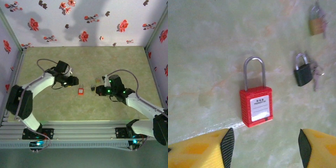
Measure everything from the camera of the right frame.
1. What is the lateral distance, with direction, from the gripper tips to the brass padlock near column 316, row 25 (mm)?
right by 79 mm
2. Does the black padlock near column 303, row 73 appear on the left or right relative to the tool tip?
right
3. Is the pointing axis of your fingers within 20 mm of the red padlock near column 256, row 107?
no
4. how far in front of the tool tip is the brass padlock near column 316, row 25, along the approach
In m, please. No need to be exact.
0.17 m
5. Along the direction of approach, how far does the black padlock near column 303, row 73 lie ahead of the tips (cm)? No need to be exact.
13 cm
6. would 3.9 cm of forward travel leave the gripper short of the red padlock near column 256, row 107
yes
